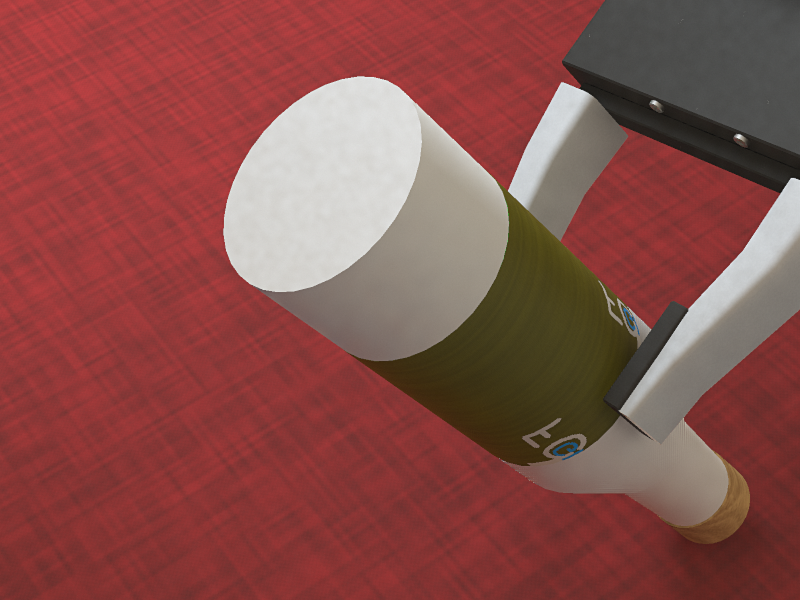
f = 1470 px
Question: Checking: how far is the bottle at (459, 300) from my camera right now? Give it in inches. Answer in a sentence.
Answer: In this image, the depth of the bottle at (459, 300) is roughly 14.2 in.

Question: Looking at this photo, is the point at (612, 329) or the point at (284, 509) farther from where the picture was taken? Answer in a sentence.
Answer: Depth comparison of the point at (612, 329) and the point at (284, 509): the farther is the point at (284, 509).

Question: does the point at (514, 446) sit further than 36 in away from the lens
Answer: Nope.

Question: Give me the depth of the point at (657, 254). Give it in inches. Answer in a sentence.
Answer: Measured from the camera, the point at (657, 254) is 24.1 in away.

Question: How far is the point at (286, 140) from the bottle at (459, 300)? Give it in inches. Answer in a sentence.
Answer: distance from the point at (286, 140) to the bottle at (459, 300) is roughly 2.4 in

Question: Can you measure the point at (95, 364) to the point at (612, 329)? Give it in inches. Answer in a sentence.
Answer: The segment joining the point at (95, 364) and the point at (612, 329) has a length of 9.9 in.

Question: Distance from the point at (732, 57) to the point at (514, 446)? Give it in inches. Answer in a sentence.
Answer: The real-world distance between the point at (514, 446) and the point at (732, 57) is approximately 5.2 in.

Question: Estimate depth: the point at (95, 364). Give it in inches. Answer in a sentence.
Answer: The picture puts the point at (95, 364) at a depth of 23.0 in.

